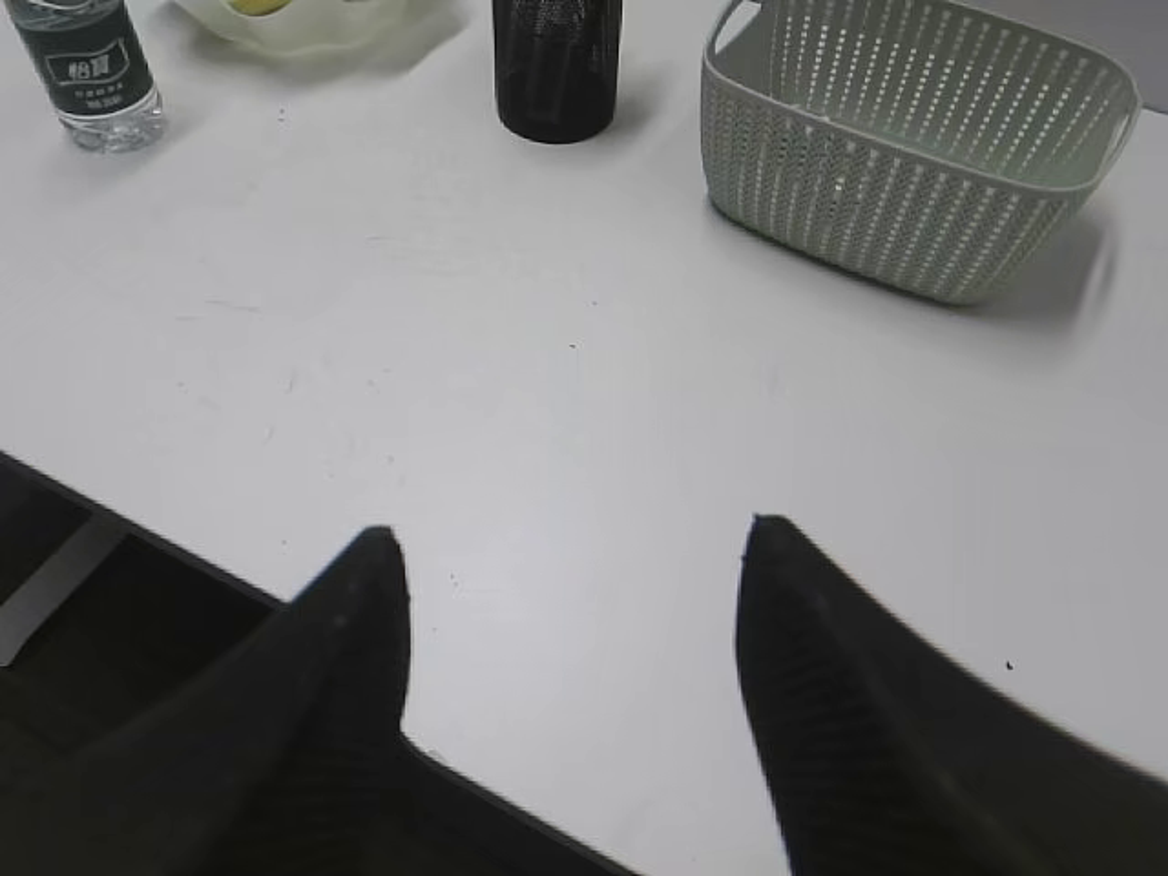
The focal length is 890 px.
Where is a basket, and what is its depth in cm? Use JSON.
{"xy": [1004, 135], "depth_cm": 52.9}
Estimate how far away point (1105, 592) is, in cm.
37.7
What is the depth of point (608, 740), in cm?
33.3
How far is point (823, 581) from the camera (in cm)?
10.0
